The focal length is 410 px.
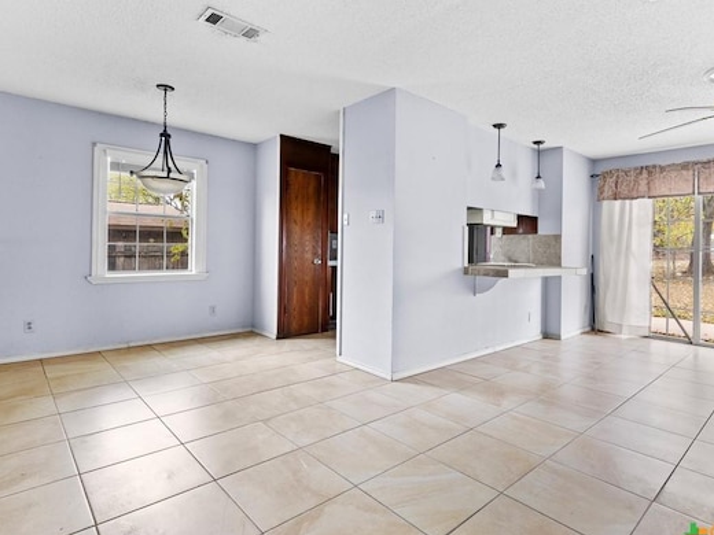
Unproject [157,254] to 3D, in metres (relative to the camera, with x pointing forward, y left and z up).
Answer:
(5.09, 2.46, 0.16)

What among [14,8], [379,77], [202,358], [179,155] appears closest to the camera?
[14,8]

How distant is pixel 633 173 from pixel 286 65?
16.7 feet

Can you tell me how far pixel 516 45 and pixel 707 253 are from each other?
4419 millimetres

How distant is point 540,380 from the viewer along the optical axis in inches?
146

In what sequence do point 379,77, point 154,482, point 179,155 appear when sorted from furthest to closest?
point 179,155
point 379,77
point 154,482

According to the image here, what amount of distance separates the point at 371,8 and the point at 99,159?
3543 millimetres

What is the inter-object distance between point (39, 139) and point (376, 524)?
4.71m

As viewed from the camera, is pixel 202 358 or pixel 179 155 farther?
pixel 179 155

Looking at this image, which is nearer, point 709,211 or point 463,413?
point 463,413

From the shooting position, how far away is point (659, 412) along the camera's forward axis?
3003 millimetres

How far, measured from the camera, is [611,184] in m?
5.91

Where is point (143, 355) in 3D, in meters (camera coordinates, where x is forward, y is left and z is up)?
(4.36, 2.25, -0.94)

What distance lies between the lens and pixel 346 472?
2.15 m

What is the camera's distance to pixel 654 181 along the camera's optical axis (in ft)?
18.2

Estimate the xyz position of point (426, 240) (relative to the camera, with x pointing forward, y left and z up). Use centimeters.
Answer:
(398, -67, 26)

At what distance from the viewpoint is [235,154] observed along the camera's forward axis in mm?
5617

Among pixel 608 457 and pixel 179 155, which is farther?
pixel 179 155

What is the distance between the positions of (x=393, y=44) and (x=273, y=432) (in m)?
2.75

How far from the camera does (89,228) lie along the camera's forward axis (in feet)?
14.7

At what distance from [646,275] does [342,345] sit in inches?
174

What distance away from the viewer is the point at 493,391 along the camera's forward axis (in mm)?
3409

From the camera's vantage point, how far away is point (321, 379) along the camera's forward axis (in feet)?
12.1
